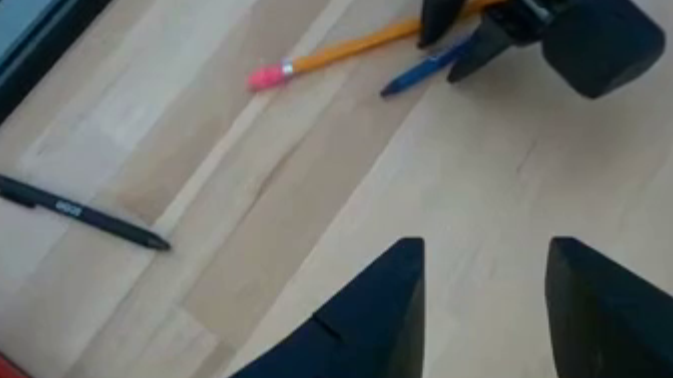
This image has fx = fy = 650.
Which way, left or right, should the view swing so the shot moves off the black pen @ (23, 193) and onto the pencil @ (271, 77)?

right

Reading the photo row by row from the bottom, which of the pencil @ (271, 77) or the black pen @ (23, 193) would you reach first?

the black pen

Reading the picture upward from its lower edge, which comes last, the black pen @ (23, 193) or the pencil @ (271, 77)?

the pencil

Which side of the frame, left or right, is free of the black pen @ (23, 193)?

right

